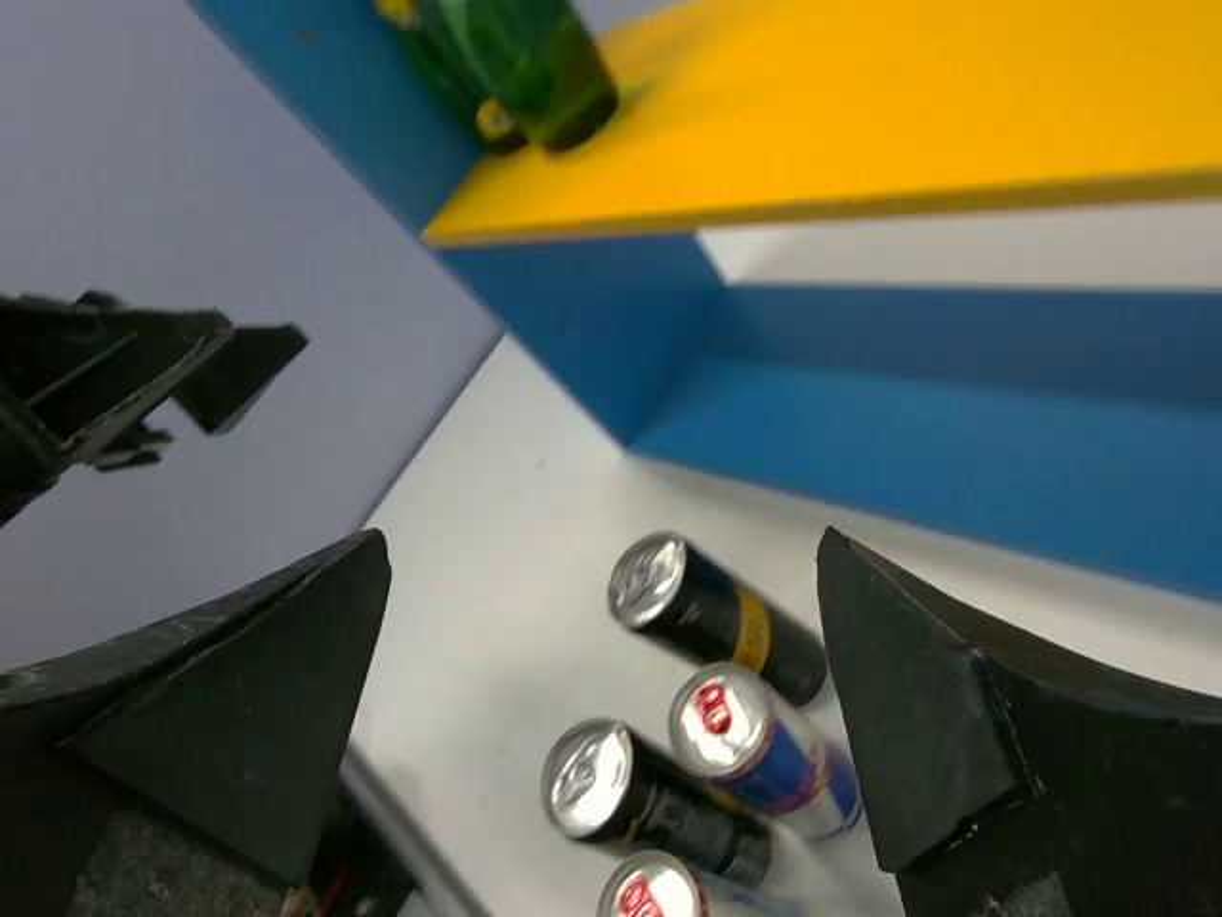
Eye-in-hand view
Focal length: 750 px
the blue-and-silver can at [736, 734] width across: 1.9 inches
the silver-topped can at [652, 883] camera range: 12.6 inches
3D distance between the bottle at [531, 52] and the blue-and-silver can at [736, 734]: 14.3 inches
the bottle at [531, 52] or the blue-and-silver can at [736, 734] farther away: the bottle
